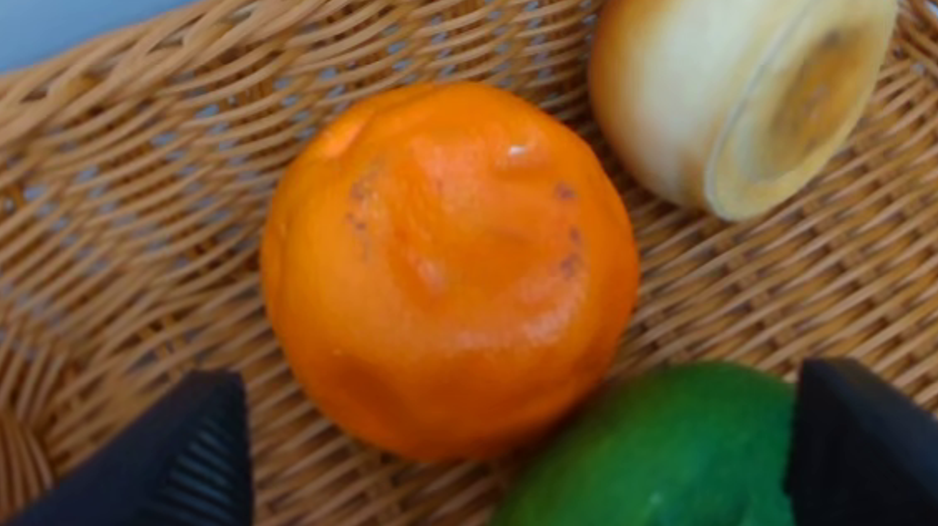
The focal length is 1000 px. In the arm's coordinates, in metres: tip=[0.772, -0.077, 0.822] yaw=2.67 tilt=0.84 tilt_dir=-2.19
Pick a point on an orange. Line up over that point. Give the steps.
Orange: at (454, 267)
Going straight down, the gripper lands at: (460, 460)
Offset right in the picture ≈ -0.003 m
Offset up in the picture ≈ 0.031 m
Picture right, in the arm's axes = (cos(yaw), sin(yaw)) = (cos(2.67), sin(2.67)) = (-0.891, 0.454)
Picture up, in the arm's axes = (-sin(yaw), cos(yaw)) = (-0.454, -0.891)
Move = offset right · picture right + offset up · picture up = -0.003 · (-0.891, 0.454) + 0.031 · (-0.454, -0.891) = (-0.011, -0.029) m
Goal = tip + move = (0.772, -0.077) + (-0.011, -0.029) = (0.761, -0.106) m
Distance to move = √((-0.011)² + (-0.029)²) = 0.031 m
Lined up to begin with (within 0.02 m)? 0.031 ≥ 0.02, so no
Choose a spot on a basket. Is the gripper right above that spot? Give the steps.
Basket: at (117, 165)
Going straight down, the gripper lands at: (460, 460)
Offset right in the picture ≈ -0.066 m
Offset up in the picture ≈ 0.057 m
Picture right, in the arm's axes = (cos(yaw), sin(yaw)) = (cos(2.67), sin(2.67)) = (-0.891, 0.454)
Picture up, in the arm's axes = (-sin(yaw), cos(yaw)) = (-0.454, -0.891)
Move = offset right · picture right + offset up · picture up = -0.066 · (-0.891, 0.454) + 0.057 · (-0.454, -0.891) = (0.033, -0.081) m
Goal = tip + move = (0.772, -0.077) + (0.033, -0.081) = (0.805, -0.158) m
Distance to move = √(0.033² + (-0.081)²) = 0.087 m
Lined up (within 0.02 m)? 0.087 ≥ 0.02, so no
